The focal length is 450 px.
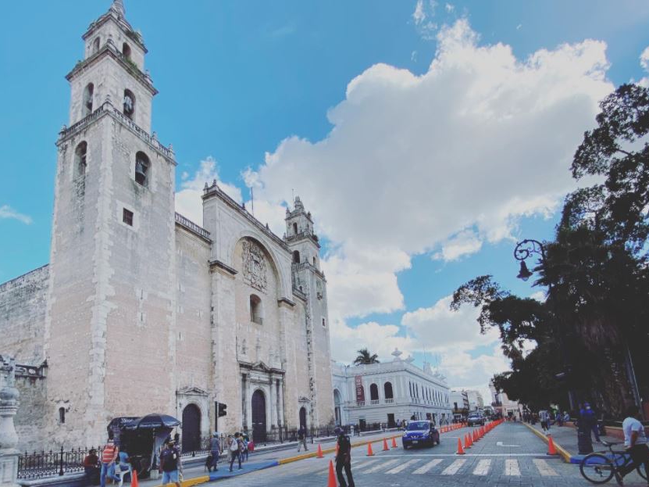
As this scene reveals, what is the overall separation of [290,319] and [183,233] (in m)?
14.4

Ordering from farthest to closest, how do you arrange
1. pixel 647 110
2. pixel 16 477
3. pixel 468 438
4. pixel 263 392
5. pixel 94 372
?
pixel 263 392 → pixel 468 438 → pixel 94 372 → pixel 647 110 → pixel 16 477

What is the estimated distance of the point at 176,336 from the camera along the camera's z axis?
25.3m

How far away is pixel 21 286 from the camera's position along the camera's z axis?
995 inches

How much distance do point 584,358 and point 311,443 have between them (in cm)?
1788

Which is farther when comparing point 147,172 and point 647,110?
point 147,172

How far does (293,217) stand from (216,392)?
25728mm

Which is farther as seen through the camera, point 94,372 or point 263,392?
point 263,392

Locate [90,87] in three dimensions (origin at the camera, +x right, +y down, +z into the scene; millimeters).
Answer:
(-13939, -9268, 27072)

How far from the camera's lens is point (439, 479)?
37.7 ft

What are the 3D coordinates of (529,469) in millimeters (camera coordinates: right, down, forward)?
(5627, 6188, 12468)

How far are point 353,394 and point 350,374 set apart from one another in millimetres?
2701

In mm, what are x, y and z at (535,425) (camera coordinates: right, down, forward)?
(20527, 17730, 44305)

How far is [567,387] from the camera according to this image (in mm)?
13942

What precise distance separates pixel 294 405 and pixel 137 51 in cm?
2815

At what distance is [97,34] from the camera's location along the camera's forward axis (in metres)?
27.7

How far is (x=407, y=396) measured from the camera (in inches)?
2299

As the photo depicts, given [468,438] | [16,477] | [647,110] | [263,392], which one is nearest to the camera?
[16,477]

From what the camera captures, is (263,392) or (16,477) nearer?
(16,477)

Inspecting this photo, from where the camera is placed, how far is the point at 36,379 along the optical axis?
2014cm

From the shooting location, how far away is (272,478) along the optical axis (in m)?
14.0

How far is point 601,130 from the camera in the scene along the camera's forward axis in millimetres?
15457

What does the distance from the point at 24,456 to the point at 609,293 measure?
26812 mm
